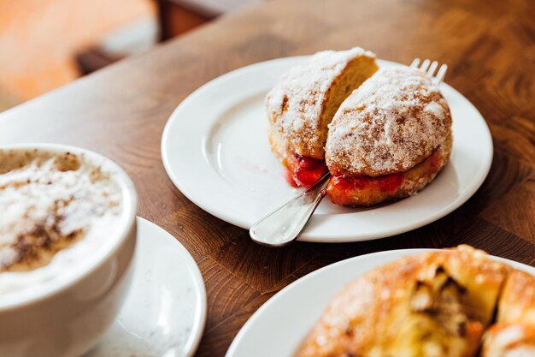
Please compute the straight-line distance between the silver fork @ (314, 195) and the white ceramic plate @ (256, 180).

4.4 cm

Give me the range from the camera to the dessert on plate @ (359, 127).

48.1 cm

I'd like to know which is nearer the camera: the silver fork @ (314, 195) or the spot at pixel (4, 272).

the spot at pixel (4, 272)

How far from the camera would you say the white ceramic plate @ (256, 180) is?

51.5 cm

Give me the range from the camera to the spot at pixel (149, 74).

64.4 cm

